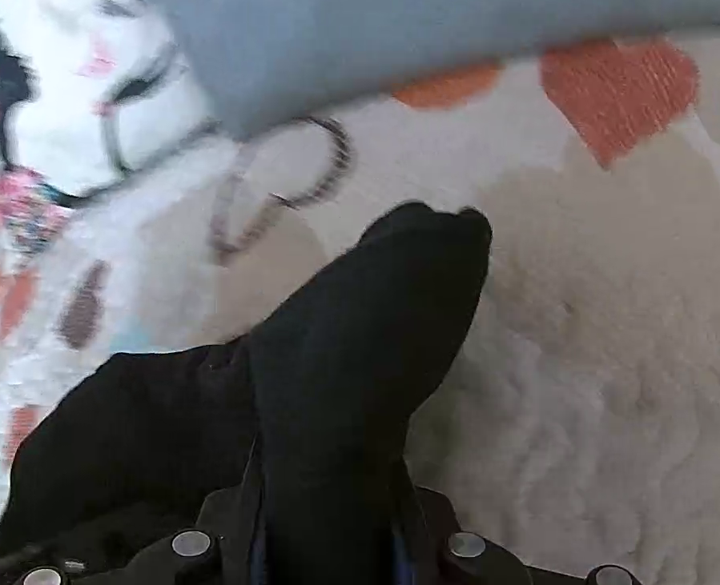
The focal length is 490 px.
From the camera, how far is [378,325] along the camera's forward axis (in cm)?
12.8

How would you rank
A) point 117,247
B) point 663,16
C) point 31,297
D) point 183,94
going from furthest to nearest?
point 31,297 > point 117,247 > point 183,94 > point 663,16

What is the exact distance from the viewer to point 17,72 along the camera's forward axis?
0.324m

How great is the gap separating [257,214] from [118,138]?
0.169 meters

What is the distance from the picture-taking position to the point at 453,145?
23.7 cm

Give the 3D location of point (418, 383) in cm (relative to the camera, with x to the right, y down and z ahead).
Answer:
(1.5, 2.3, 12.4)

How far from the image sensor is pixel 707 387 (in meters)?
0.132

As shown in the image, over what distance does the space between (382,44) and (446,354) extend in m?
0.211

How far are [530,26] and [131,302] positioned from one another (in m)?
0.309

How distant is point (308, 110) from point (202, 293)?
0.446ft

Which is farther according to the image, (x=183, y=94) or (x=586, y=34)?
(x=183, y=94)

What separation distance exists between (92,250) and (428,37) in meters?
0.324

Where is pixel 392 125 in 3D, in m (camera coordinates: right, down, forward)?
(0.019, -0.094, 0.267)

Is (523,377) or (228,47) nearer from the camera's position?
(523,377)

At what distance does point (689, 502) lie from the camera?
4.62 inches

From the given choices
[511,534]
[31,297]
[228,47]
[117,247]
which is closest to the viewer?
[511,534]

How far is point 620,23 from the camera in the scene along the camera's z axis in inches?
8.24

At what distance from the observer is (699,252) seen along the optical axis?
153 mm

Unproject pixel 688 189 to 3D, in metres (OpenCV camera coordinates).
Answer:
(0.134, -0.044, 0.166)

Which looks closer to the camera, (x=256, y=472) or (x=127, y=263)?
(x=256, y=472)

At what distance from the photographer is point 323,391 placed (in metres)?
0.118

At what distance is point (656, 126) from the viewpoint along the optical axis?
0.608 feet

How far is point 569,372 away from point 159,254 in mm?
278
